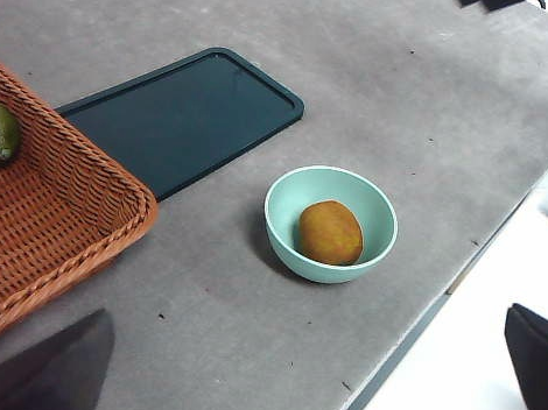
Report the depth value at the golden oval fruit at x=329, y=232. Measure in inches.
18 in
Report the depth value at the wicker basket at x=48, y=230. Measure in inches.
18 in
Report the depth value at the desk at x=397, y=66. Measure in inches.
30 in
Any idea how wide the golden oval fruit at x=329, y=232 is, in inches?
2 in
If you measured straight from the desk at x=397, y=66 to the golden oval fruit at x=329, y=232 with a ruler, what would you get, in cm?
38 cm
